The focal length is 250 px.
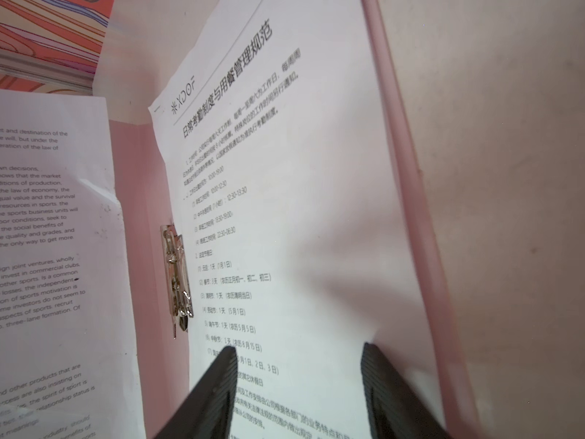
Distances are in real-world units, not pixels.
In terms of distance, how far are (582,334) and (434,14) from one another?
8.3 cm

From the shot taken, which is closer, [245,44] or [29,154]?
[245,44]

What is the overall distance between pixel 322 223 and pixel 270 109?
0.06 meters

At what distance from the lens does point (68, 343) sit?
190 mm

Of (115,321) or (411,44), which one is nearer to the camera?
(411,44)

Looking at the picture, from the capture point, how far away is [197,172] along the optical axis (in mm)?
184

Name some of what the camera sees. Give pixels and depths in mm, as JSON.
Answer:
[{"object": "metal clip", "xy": [177, 274], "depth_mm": 229}, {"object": "English-text sheet", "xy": [27, 227], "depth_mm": 183}]

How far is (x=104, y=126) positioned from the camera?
21.4cm

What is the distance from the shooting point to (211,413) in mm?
68

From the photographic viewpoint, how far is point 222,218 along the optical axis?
6.31 inches

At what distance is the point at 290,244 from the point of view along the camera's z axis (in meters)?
0.12

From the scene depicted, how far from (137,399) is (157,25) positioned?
317 mm

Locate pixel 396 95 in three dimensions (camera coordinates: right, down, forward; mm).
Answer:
(33, -37, 77)

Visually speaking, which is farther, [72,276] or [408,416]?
[72,276]

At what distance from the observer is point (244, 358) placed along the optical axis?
0.15 metres

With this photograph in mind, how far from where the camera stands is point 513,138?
0.192ft

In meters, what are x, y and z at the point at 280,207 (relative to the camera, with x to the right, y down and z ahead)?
(-0.006, -0.005, 0.119)

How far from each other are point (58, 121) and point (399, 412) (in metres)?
0.28
